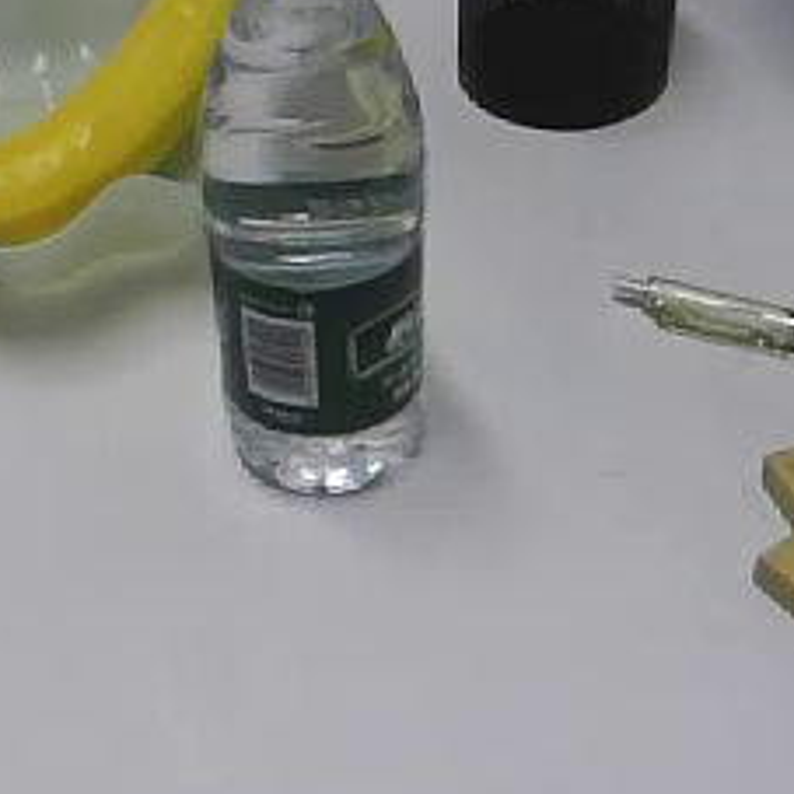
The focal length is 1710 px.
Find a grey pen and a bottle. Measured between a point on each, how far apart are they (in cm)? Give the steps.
Grey pen: pixel (683, 309), depth ≈ 53.6 cm
Bottle: pixel (313, 159), depth ≈ 41.5 cm
Gap in the image plane ≈ 11.5 cm
Depth gap = 53.6 - 41.5 = 12.1 cm
Distance = √(gap in the image plane² + depth gap²) = √(11.5² + 12.1²) = 16.7 cm
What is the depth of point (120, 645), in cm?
45.6
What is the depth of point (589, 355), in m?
0.53
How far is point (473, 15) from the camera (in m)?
0.61
